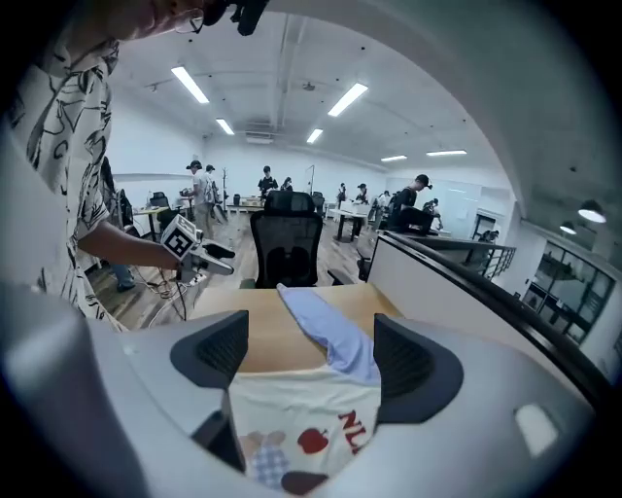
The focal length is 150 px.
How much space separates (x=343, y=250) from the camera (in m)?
3.03

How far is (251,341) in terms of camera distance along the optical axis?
36.0 cm

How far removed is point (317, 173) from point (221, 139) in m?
3.55

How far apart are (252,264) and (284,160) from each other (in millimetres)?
3847

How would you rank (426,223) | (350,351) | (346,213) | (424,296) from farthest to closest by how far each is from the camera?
(346,213), (426,223), (424,296), (350,351)

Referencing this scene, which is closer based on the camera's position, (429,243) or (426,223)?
(429,243)

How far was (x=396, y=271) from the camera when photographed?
1.925ft

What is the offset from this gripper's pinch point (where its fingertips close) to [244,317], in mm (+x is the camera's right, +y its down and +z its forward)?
(-36, -8, -25)

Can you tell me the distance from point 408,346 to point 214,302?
0.61m

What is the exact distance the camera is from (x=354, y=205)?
3.23m

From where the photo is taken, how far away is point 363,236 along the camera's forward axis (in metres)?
4.09

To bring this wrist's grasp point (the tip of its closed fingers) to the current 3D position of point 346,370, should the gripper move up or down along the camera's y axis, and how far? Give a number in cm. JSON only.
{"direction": "down", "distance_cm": 27.0}

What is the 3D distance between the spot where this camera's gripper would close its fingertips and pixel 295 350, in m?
0.35

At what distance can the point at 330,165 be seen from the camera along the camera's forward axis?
15.341 ft

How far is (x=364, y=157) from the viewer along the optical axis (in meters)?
4.52

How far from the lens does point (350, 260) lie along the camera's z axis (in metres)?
2.63

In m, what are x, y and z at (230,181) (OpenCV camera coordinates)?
(-2.707, -2.091, 4.255)

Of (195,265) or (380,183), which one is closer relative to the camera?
(195,265)

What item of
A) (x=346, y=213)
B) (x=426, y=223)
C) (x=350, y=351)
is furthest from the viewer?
(x=346, y=213)

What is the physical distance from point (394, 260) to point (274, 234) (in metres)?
0.74

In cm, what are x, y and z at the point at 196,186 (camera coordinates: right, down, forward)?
(-210.1, -106.1, 214.7)

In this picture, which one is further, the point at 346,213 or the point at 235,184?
the point at 235,184

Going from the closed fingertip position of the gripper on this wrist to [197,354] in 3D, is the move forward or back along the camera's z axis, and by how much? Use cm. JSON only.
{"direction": "back", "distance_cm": 6.4}

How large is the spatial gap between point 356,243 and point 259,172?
375.1 cm

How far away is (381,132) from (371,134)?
1.017 ft

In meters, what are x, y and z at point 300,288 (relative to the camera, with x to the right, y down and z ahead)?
(-0.055, 0.189, 0.627)

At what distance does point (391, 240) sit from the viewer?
0.63 meters
